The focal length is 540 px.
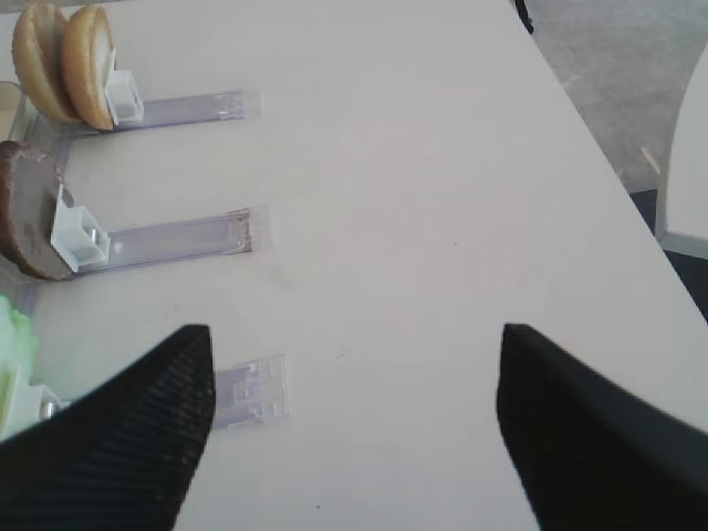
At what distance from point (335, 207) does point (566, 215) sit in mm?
163

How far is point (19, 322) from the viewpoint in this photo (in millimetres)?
280

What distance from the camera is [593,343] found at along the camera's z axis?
32.2 cm

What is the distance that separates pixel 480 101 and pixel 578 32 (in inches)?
64.35

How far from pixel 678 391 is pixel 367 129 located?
0.277m

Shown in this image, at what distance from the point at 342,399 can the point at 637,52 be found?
1.893m

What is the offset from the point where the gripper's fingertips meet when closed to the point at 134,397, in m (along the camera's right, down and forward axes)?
(-0.034, -0.002, -0.038)

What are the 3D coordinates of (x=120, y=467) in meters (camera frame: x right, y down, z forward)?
(-0.033, 0.030, 0.076)

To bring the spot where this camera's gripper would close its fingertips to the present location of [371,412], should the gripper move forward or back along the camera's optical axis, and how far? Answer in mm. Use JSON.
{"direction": "forward", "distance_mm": 171}

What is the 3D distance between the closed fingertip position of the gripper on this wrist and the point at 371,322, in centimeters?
20.6

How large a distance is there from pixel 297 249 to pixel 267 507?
0.514 feet

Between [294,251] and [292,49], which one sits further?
[292,49]

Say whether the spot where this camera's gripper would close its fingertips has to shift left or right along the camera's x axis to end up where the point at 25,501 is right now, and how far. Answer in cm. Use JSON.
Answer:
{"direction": "left", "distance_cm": 3.4}

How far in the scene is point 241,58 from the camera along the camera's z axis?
1.613 feet

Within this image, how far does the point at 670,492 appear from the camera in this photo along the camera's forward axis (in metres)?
0.062

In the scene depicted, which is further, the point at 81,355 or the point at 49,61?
the point at 49,61

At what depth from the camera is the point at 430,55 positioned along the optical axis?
0.496 meters

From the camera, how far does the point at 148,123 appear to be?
43.2 cm

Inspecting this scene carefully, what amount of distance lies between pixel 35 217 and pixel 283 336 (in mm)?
150

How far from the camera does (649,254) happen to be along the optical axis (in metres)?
0.364

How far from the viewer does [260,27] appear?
52.1 cm

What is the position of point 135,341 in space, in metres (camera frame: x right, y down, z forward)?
(-0.129, 0.054, 0.315)

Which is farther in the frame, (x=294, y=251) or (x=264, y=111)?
(x=264, y=111)

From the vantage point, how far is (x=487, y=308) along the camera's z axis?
0.335m

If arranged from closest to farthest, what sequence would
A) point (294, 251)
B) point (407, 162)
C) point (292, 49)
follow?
point (294, 251)
point (407, 162)
point (292, 49)

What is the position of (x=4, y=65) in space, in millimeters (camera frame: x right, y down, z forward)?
(-311, -162, 480)

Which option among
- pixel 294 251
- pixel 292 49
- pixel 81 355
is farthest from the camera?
pixel 292 49
